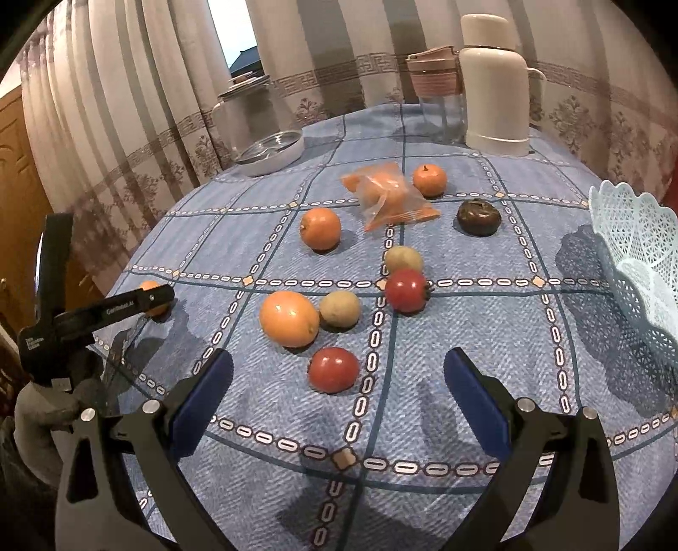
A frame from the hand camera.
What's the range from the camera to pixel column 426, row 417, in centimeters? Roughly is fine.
That's 12 cm.
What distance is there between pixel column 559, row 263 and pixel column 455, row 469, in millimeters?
Best guess: 183 mm.
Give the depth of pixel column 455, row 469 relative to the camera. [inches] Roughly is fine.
About 4 in from the camera.
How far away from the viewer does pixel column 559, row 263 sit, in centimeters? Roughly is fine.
Depth: 16 cm.
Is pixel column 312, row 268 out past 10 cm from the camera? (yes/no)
Yes.
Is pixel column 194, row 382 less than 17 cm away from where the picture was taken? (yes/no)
Yes.
